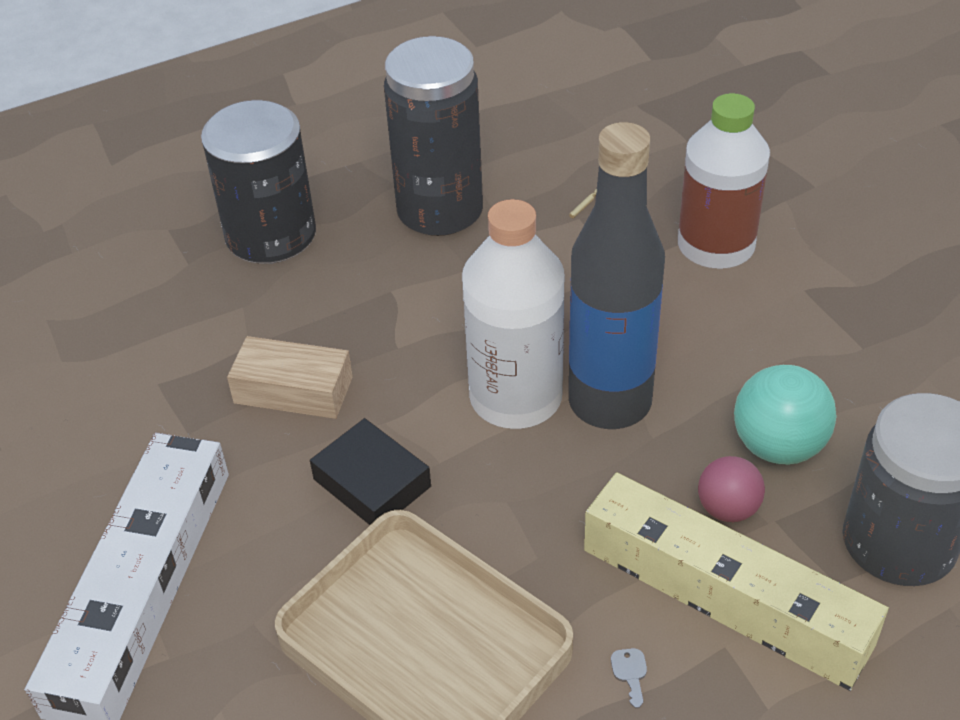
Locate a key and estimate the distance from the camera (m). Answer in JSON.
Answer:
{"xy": [630, 672], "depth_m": 0.807}

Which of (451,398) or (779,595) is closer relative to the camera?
(779,595)

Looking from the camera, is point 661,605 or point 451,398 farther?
point 451,398

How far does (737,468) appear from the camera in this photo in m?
0.860

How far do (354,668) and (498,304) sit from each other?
24.4 centimetres

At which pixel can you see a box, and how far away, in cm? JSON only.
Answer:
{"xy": [735, 580], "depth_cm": 80.1}

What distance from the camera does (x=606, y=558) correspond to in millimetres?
862

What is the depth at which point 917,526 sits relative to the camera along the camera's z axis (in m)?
0.795

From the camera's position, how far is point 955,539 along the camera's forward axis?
81.0cm

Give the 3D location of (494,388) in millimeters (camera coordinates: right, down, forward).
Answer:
(10, 19, 919)

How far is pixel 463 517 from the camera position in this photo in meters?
0.894

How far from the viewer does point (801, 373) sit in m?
0.884

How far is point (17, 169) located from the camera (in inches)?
45.85

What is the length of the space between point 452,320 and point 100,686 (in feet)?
1.257

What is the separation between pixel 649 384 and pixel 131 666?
385 mm

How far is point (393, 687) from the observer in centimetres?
80.6

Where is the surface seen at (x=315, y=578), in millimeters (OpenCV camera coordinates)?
(-103, 137, 842)

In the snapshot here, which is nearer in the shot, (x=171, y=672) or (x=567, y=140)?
(x=171, y=672)

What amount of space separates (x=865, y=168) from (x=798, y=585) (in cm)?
46.1
